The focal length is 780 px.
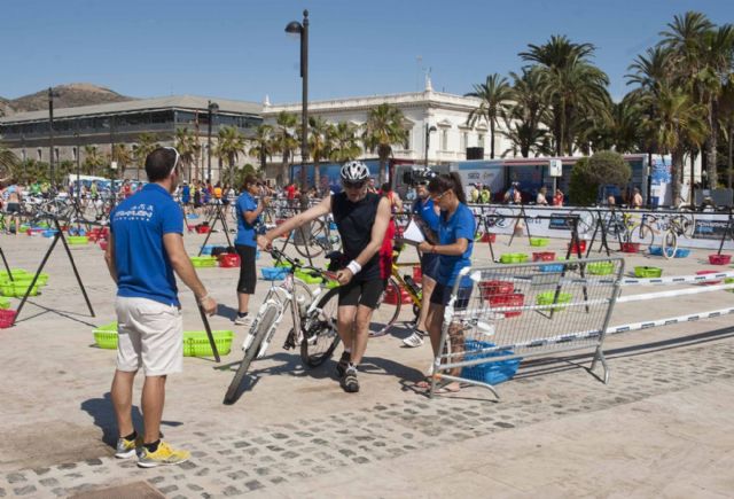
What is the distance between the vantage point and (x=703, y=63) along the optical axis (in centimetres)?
5006

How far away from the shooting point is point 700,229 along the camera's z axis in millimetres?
22250

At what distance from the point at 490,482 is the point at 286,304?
2565 mm

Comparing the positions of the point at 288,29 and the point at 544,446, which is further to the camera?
the point at 288,29

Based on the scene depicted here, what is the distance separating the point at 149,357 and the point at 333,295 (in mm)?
2789

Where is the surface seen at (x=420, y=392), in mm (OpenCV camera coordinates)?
(461, 1240, 6703)

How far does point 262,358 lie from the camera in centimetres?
780

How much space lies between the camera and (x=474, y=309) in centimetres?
654

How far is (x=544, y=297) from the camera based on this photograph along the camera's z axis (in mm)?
7145

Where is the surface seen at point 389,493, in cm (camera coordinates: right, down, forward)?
(13, 141, 447)

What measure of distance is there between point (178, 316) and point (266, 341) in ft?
4.94

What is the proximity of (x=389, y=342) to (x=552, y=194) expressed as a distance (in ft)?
127

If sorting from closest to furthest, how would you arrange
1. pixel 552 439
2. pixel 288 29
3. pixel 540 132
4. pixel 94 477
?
pixel 94 477 < pixel 552 439 < pixel 288 29 < pixel 540 132

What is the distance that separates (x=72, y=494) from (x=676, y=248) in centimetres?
1846

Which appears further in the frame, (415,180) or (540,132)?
(540,132)

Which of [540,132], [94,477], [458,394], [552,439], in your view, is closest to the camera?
[94,477]

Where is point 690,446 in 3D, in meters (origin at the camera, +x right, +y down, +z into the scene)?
(2.26, 1.38, 5.42)

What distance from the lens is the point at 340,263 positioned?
22.3 ft

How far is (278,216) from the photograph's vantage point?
31.9 metres

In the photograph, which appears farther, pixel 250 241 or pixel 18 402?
pixel 250 241

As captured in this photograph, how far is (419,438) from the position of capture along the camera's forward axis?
5.47 meters

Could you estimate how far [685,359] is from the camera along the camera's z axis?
8.23 metres

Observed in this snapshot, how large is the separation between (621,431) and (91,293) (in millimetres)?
9106
